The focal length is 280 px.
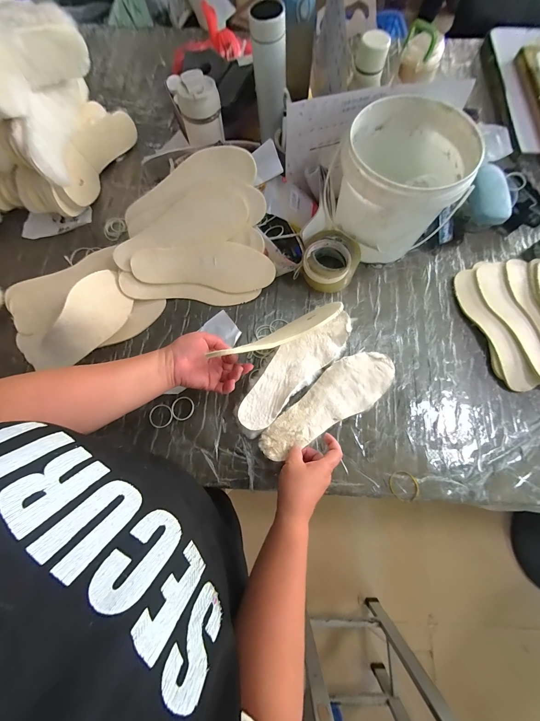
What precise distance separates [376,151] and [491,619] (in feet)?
5.148

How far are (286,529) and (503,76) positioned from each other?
1193mm

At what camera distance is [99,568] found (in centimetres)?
18.0

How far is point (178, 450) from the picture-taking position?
1.589 feet

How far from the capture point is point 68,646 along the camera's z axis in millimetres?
147

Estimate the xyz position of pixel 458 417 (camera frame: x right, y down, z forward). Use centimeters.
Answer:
(33.9, 10.3, 50.3)

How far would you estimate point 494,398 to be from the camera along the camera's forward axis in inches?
20.26

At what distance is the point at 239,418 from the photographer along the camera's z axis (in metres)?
0.489

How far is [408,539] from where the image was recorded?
3.662ft

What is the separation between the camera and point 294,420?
485mm

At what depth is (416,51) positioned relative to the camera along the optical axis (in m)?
0.485

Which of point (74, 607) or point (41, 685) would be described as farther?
point (74, 607)

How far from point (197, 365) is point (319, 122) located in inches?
18.82

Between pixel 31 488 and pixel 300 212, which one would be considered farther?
pixel 300 212

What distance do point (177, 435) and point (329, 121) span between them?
0.619 m

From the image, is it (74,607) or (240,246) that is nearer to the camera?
(74,607)

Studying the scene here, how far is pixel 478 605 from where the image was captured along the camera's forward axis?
1.034m

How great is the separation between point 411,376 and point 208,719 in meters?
0.506

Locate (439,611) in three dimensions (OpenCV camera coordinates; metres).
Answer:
(0.627, 0.928, 1.036)

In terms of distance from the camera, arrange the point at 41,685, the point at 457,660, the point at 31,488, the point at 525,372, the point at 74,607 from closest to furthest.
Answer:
the point at 41,685 < the point at 74,607 < the point at 31,488 < the point at 525,372 < the point at 457,660

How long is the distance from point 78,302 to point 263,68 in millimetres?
582

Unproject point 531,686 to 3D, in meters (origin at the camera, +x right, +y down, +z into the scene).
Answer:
(0.908, 1.132, 0.974)

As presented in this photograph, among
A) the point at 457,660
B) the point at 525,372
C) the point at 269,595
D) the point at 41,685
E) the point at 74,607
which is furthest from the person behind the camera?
the point at 457,660
